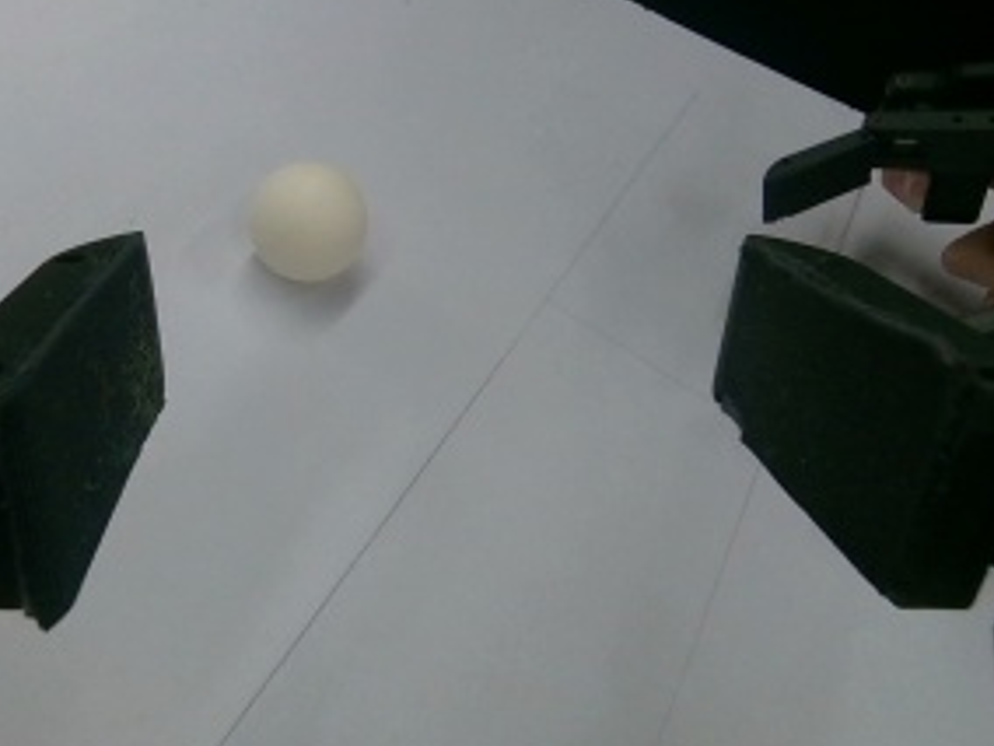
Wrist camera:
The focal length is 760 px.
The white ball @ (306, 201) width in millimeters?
36
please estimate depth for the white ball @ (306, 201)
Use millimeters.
239
